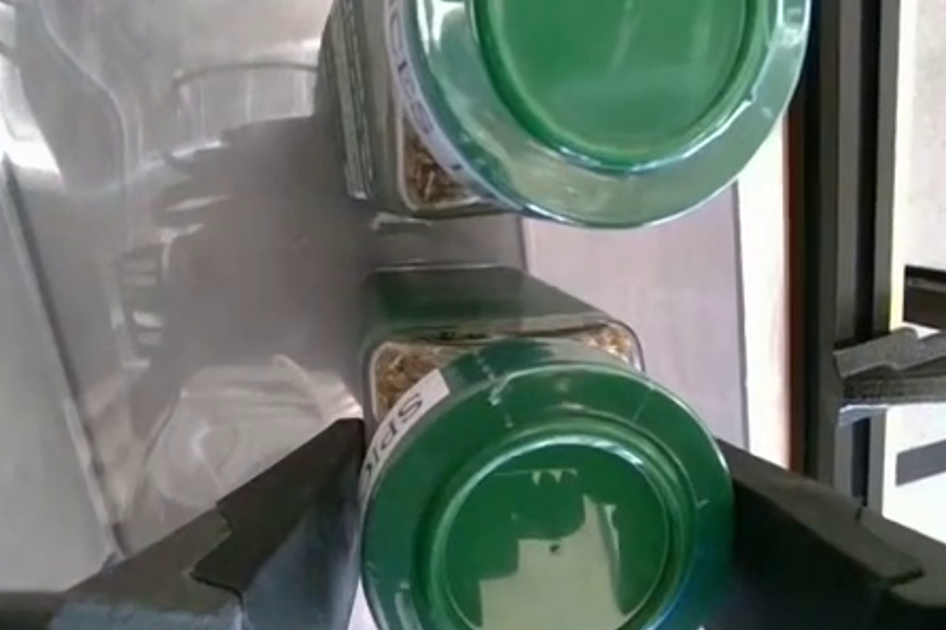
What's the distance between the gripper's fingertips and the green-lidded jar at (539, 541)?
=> 1.2 in
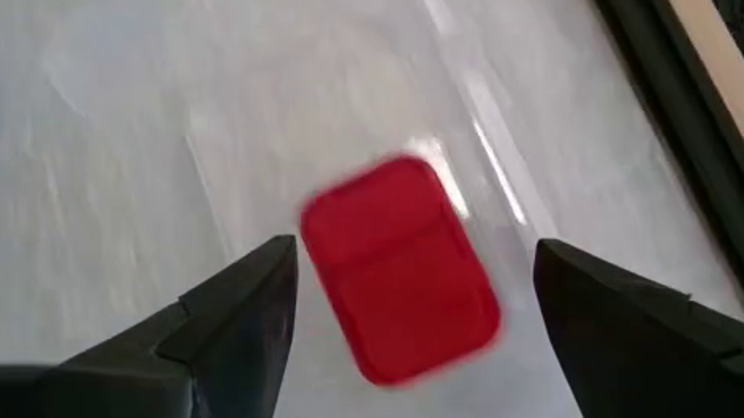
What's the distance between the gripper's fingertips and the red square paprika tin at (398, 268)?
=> 1.8 in
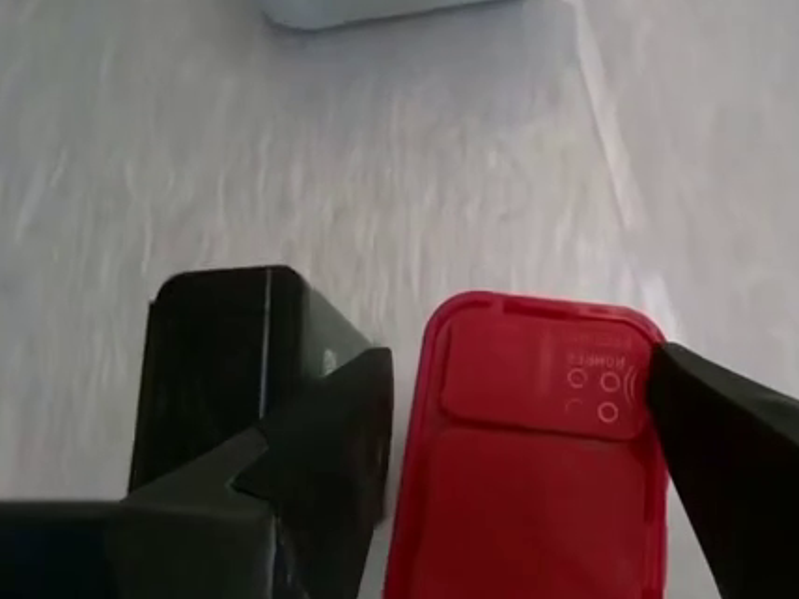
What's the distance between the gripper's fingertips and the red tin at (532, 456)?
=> 0.6 in
